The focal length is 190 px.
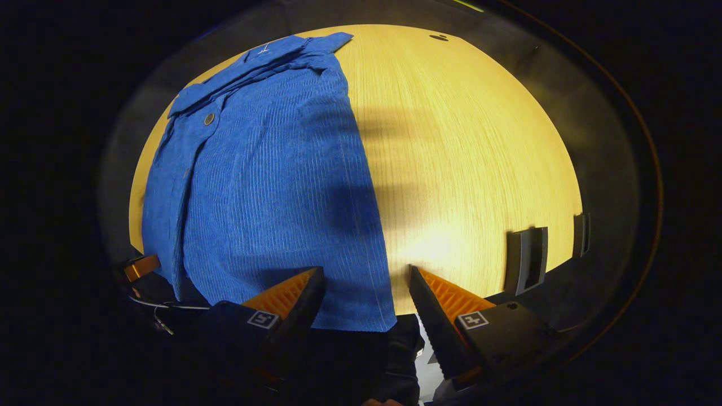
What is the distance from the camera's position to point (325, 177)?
0.145 m

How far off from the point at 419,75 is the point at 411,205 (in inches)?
8.14

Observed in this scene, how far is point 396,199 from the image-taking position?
146mm

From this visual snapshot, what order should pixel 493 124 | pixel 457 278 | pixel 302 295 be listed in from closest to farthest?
pixel 302 295, pixel 457 278, pixel 493 124

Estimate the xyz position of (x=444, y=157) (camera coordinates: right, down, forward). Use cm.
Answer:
(7.7, -5.4, 15.0)

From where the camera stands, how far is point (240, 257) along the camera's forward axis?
0.131 metres

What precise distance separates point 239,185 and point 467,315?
0.205m

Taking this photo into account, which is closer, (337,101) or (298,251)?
(298,251)

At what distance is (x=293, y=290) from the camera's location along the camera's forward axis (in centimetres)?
10.5

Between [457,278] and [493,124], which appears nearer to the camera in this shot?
[457,278]

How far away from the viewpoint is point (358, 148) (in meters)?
0.151

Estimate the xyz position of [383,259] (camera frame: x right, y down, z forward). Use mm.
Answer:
(16, 46, 138)

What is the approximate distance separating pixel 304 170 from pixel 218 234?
11.4cm

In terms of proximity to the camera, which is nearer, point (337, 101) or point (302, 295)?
point (302, 295)

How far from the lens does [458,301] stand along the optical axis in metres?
0.086

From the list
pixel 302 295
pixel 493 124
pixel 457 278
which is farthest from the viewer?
pixel 493 124

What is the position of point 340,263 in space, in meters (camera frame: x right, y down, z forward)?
(-0.017, 0.049, 0.135)

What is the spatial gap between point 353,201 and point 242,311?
119 mm

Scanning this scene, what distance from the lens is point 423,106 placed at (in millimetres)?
161

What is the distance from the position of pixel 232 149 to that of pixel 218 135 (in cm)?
4.9

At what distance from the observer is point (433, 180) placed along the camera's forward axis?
0.482ft

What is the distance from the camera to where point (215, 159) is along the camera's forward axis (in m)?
0.142

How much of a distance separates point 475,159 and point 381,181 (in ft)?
0.334
